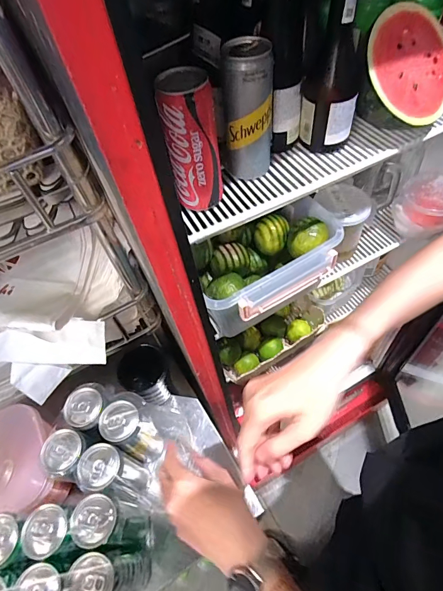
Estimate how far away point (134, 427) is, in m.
0.51
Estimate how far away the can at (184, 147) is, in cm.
40.2
